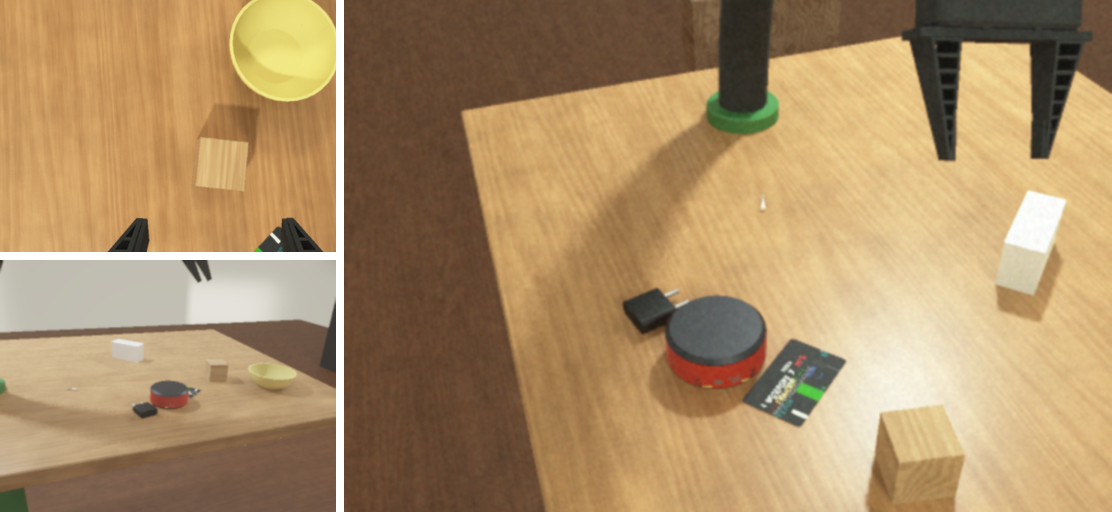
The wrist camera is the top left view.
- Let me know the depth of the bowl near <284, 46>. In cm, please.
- 43.7 cm
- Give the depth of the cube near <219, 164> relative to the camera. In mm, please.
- 374 mm
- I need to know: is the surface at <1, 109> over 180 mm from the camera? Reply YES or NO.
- YES
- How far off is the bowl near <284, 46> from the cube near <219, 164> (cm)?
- 16.2 cm
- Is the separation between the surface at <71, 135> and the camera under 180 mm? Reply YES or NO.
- NO
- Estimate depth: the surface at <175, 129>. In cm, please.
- 42.4 cm
